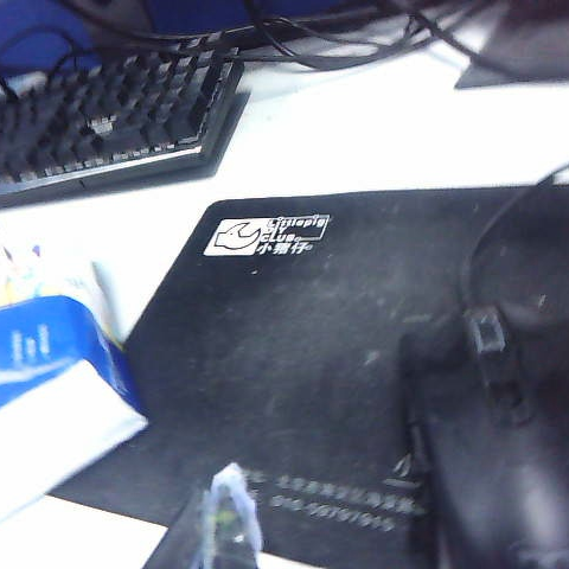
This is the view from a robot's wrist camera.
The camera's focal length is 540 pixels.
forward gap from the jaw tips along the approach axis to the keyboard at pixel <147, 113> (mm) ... 341
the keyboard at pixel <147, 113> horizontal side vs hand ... left
